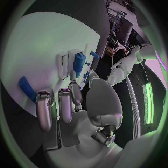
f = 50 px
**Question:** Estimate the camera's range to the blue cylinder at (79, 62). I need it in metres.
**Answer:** About 0.115 metres.

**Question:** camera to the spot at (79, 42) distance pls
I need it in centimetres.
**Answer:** About 11.7 centimetres.

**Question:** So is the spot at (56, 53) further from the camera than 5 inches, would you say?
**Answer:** No.

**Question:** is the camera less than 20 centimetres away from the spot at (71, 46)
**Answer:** Yes.

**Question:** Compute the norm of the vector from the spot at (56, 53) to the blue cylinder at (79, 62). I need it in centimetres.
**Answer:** About 5.8 centimetres.

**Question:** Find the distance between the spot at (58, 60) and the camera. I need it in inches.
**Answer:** About 3.6 inches.

